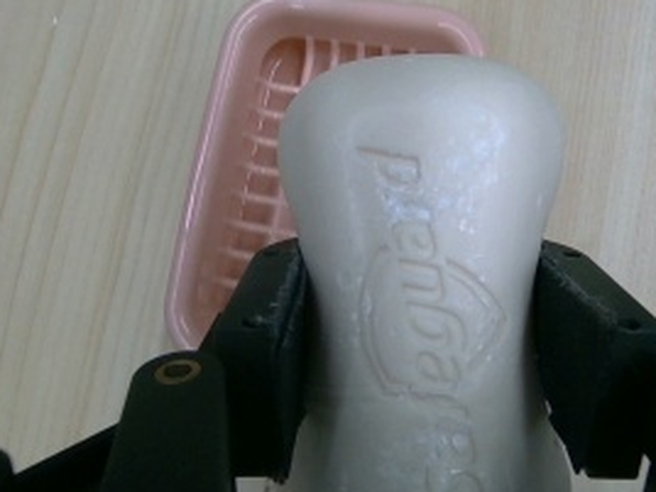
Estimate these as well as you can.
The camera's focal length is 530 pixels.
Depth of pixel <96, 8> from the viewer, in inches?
Around 8.8in.
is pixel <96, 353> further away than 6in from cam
Yes.
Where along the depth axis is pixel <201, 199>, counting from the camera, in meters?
Around 0.172m.
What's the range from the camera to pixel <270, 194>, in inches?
Around 7.2in.
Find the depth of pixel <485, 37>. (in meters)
Around 0.190m.
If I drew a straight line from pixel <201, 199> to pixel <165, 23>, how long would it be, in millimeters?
Around 89mm.
